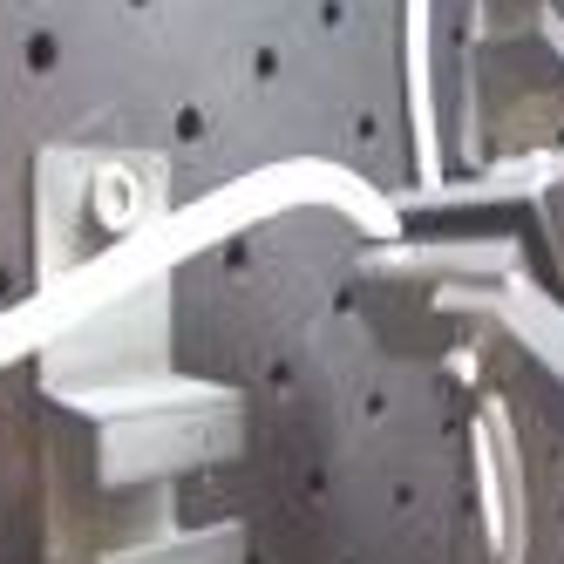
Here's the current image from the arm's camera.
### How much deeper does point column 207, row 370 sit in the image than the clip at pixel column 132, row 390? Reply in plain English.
The depth of point column 207, row 370 exceeds that of the clip at pixel column 132, row 390 by 27 millimeters.

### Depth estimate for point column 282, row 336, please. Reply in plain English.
Seen from the camera, point column 282, row 336 lies at a depth of 165 millimeters.

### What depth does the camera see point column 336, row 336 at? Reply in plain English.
From where the picture was taken, point column 336, row 336 is about 176 millimeters away.

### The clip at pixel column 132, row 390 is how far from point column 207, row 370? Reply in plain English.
The estimated distance from the clip at pixel column 132, row 390 to point column 207, row 370 is 29 millimeters.

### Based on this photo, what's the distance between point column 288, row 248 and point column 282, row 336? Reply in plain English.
Measured in 3D, the distance from point column 288, row 248 to point column 282, row 336 is 15 millimeters.

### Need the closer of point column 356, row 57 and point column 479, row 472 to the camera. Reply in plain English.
In the comparison between point column 356, row 57 and point column 479, row 472, the closer to the camera is point column 356, row 57.

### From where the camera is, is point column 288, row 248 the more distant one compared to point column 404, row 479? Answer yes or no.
No.

